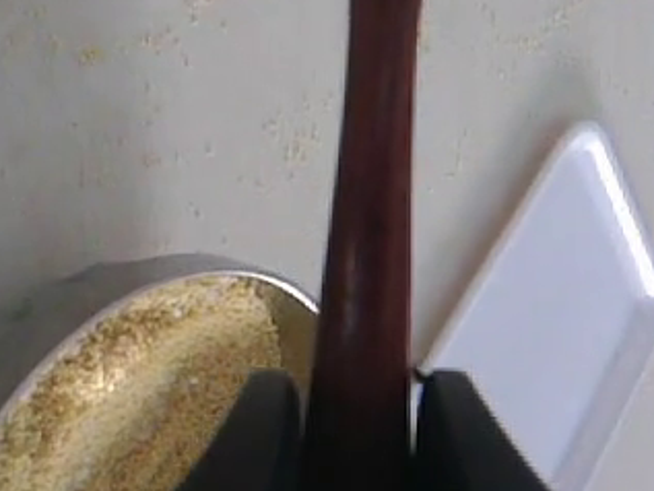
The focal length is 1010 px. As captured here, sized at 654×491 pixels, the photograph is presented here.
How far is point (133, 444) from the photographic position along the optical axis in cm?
29.6

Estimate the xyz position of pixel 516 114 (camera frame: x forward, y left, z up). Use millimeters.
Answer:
(465, -88, 61)

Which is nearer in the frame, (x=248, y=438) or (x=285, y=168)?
(x=248, y=438)

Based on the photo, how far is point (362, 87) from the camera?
0.112 m

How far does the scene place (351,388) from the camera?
104mm

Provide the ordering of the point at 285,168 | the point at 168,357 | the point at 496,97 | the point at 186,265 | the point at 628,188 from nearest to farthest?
the point at 186,265
the point at 168,357
the point at 285,168
the point at 496,97
the point at 628,188

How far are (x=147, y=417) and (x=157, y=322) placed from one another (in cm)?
3.6

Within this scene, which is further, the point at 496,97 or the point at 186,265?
the point at 496,97

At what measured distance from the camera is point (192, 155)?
0.328 meters

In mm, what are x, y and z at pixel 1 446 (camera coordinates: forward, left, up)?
(247, 76, -47)

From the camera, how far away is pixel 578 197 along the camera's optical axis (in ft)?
1.713

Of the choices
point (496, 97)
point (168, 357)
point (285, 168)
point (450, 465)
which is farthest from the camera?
point (496, 97)

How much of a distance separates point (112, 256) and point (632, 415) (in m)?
0.427

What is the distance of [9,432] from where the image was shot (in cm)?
24.8

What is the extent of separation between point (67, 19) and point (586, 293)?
357 millimetres

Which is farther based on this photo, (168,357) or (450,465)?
(168,357)

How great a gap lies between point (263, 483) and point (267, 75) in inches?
10.45

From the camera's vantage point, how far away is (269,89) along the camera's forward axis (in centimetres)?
34.5

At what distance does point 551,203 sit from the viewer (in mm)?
502

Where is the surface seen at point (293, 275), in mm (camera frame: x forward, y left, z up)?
(378, 12, -11)

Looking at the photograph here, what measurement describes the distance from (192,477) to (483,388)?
414 mm

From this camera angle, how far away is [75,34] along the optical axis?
0.286m

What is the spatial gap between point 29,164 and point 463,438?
8.39 inches
